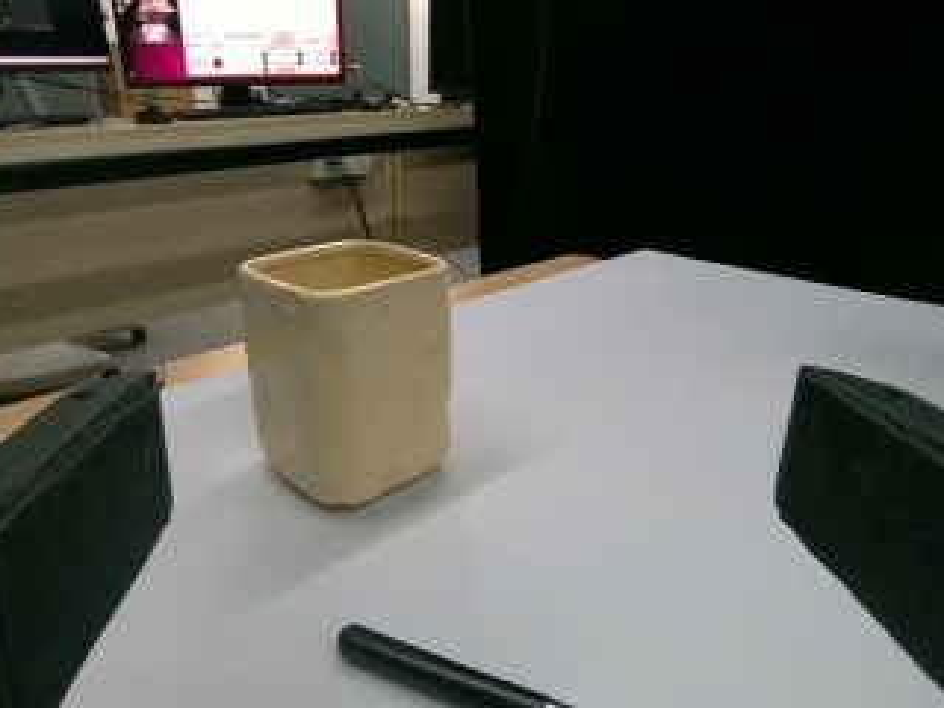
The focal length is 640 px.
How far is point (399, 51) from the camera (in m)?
2.74
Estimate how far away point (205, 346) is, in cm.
210.8
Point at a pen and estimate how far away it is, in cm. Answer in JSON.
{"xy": [458, 679], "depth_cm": 20.5}
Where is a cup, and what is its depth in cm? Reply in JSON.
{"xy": [343, 299], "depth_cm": 25.7}
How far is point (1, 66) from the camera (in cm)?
147.4
